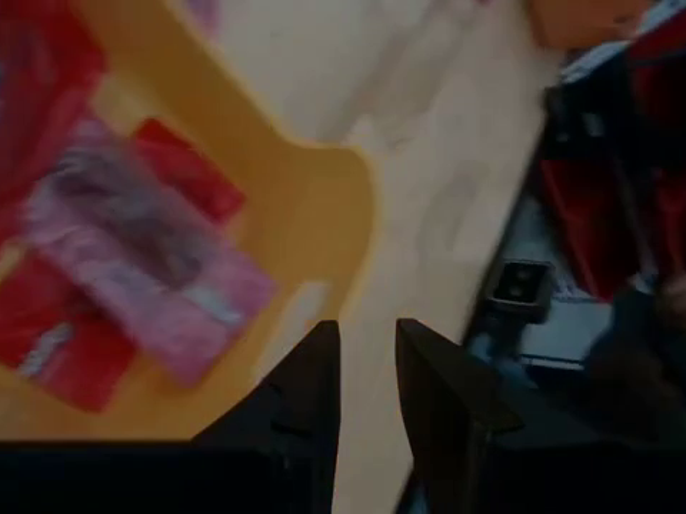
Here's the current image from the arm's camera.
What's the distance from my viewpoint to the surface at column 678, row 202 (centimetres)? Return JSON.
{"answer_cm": 169}
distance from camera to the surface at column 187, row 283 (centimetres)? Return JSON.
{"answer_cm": 18}
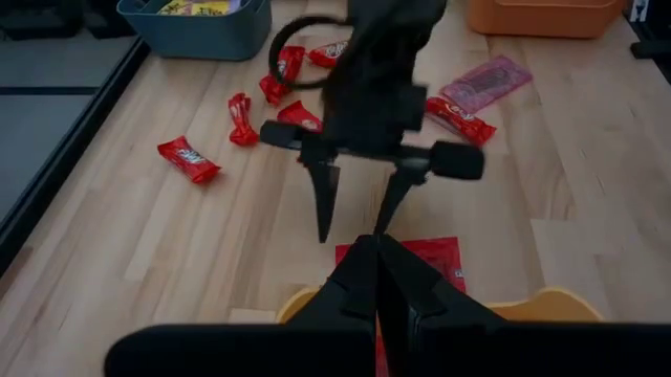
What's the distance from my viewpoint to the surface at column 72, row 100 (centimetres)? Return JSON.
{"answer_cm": 185}
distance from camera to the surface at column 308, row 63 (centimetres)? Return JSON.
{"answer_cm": 49}
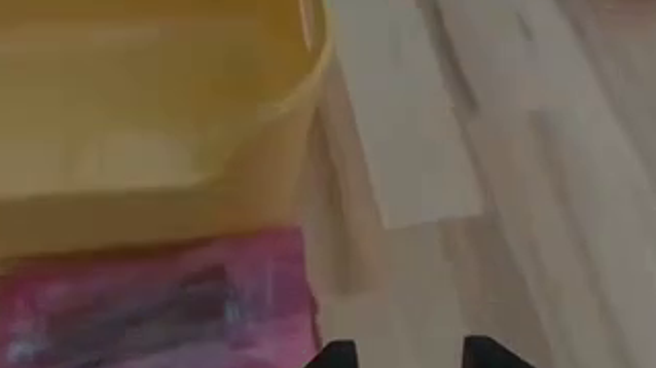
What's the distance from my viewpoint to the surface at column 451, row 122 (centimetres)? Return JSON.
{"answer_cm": 29}
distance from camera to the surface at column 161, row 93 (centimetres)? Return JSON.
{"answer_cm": 29}
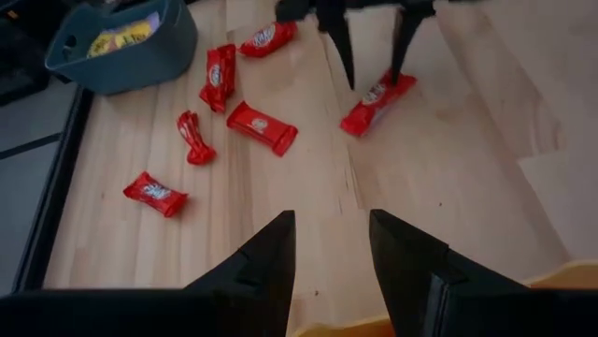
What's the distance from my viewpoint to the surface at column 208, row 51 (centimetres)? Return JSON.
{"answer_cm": 41}
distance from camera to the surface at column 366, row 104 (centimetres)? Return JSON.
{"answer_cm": 32}
